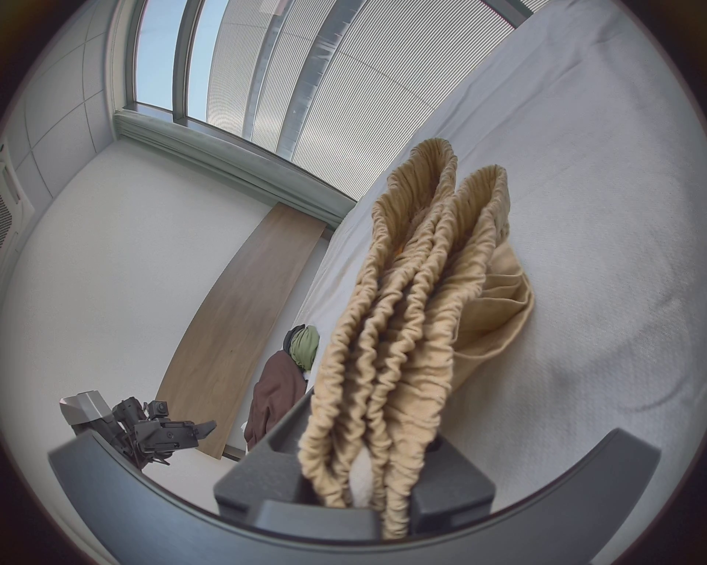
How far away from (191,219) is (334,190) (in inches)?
38.07

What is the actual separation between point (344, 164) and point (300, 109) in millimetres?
412

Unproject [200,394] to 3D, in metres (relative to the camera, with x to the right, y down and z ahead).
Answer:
(-0.699, 0.514, 0.648)

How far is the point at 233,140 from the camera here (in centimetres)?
99.5

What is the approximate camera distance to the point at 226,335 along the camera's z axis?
0.810m

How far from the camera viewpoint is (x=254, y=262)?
1019mm

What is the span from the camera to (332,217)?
124.7cm

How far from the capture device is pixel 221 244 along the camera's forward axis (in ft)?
3.376

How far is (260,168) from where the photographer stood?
101.1cm

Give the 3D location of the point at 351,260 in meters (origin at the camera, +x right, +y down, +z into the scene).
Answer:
(-0.003, -0.057, 0.505)

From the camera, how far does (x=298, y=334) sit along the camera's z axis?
492 millimetres

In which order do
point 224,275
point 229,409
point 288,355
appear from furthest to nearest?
point 224,275 > point 229,409 > point 288,355

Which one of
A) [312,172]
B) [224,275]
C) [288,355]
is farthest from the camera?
[312,172]

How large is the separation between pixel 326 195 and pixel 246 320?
0.870 meters

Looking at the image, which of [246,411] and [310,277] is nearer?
[246,411]

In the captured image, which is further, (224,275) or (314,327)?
(224,275)

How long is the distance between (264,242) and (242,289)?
0.324 m

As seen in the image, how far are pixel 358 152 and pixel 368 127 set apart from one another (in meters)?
0.161

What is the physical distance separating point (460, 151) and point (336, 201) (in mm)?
1013

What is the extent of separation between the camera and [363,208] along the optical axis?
78.3cm

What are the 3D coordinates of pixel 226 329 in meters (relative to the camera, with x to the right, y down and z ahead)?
(-0.622, 0.228, 0.822)

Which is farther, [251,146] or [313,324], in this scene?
[251,146]

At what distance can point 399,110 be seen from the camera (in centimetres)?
72.0
